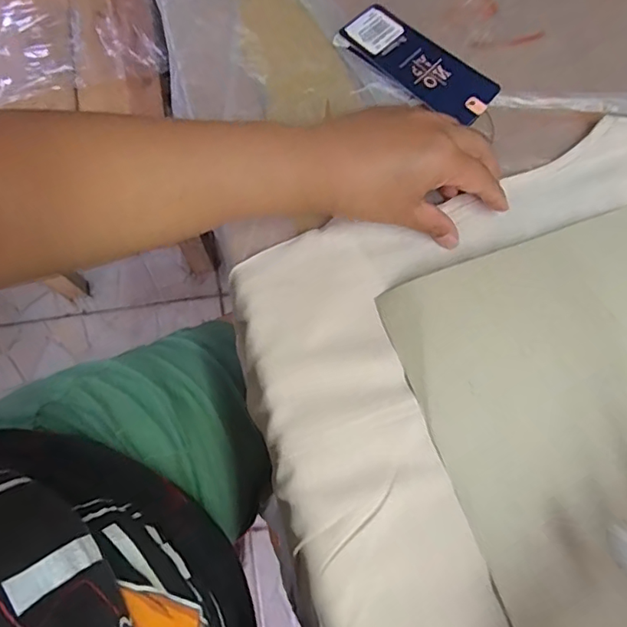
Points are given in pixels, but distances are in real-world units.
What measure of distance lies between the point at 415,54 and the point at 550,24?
115 mm

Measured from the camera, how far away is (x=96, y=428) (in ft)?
1.327

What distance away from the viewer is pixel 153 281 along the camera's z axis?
993 mm

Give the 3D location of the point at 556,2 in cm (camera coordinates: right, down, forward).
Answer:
(18.8, -24.1, 40.9)

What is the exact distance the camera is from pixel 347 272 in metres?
0.335

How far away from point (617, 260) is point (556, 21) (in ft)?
0.662

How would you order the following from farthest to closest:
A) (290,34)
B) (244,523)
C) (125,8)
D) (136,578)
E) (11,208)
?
(125,8) > (244,523) > (290,34) > (136,578) > (11,208)

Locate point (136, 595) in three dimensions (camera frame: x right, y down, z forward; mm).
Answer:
(-86, 136, 254)

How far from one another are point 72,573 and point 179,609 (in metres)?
0.105

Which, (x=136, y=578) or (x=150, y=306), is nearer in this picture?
(x=136, y=578)

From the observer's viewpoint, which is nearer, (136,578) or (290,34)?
(136,578)

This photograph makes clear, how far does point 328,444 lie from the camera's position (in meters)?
0.305

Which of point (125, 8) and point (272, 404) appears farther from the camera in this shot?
point (125, 8)

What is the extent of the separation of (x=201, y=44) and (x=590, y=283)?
0.311 m

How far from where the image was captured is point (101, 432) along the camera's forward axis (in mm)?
404

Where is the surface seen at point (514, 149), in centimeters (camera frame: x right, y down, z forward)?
(14.4, -11.7, 37.8)

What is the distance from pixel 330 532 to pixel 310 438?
0.052 metres

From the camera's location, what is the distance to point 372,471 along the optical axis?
30.2cm

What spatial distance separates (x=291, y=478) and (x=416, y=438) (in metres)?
0.076

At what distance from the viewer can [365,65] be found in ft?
1.259

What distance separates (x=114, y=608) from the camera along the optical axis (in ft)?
0.646

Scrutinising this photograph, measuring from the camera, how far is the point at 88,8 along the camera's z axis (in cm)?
60.6

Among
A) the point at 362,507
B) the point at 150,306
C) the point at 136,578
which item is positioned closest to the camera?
the point at 136,578
